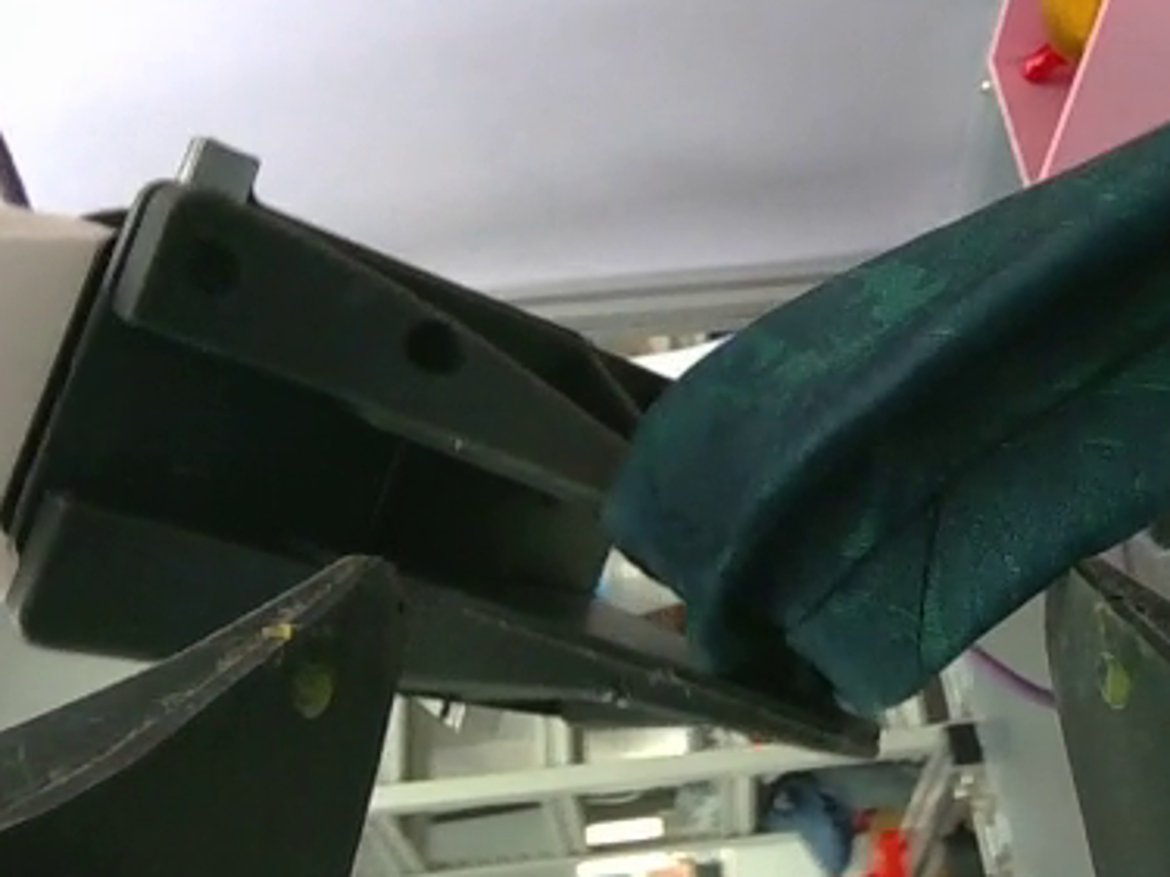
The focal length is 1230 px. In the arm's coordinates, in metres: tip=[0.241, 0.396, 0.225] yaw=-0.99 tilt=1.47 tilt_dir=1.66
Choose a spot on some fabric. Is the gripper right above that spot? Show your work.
Fabric: at (959, 419)
Going straight down, the gripper lands at: (743, 569)
Gap right in the image ≈ 0.008 m
Gap up in the image ≈ 0.022 m
Image right, in the arm's axes = (cos(yaw), sin(yaw)) = (cos(-0.99), sin(-0.99)) = (0.549, -0.836)
Image up, in the arm's axes = (-sin(yaw), cos(yaw)) = (0.836, 0.549)
Move = gap right * image right + gap up * image up = 0.008 * (0.549, -0.836) + 0.022 * (0.836, 0.549) = (0.023, 0.005) m
Goal = tip + move = (0.241, 0.396) + (0.023, 0.005) = (0.264, 0.401) m
Length of the move = sqrt(0.023^2 + 0.005^2) = 0.024 m
Lined up (within 0.02 m)? 0.024 >= 0.02, so no
